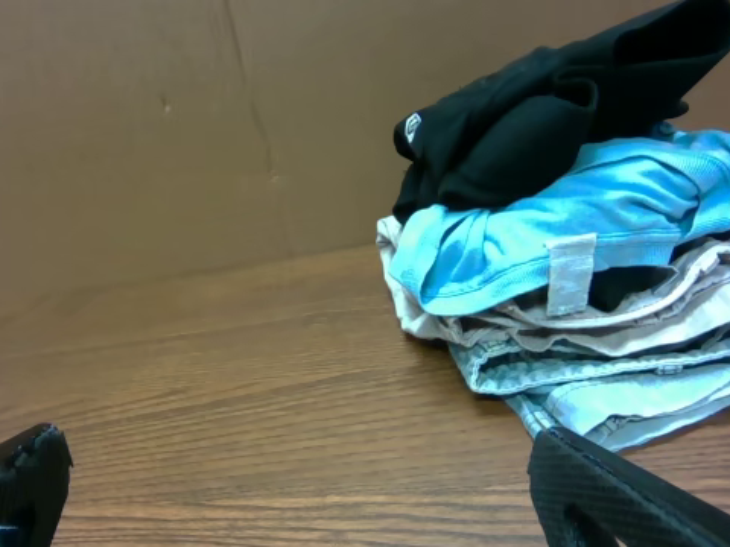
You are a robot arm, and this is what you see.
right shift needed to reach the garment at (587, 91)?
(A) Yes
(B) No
(A)
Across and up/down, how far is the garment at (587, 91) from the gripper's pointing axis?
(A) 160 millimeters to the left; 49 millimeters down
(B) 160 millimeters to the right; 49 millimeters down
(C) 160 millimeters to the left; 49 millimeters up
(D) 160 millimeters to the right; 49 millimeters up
(D)
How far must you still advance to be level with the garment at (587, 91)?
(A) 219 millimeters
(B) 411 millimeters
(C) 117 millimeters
(A)
